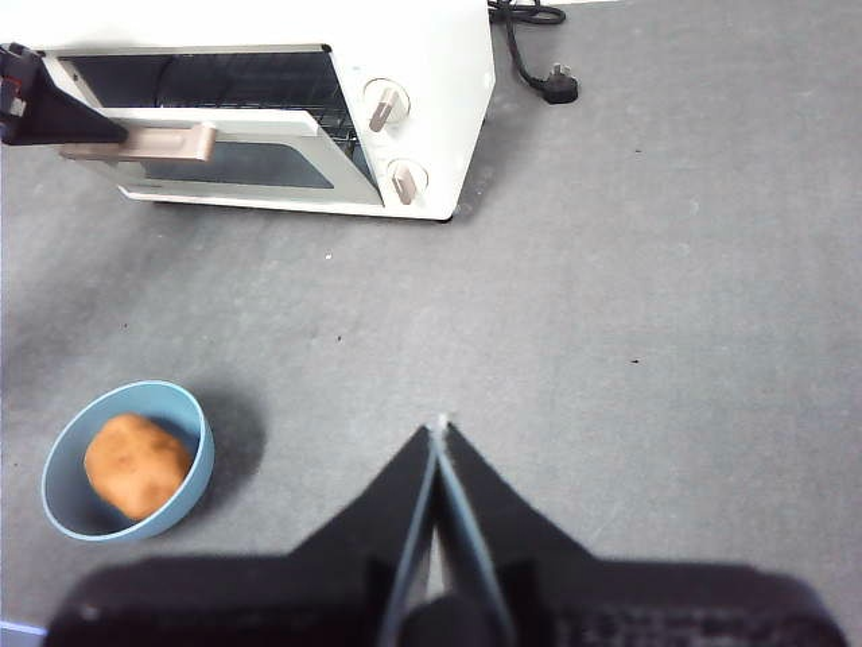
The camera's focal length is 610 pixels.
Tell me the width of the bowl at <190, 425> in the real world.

My estimate is 11.9 cm.

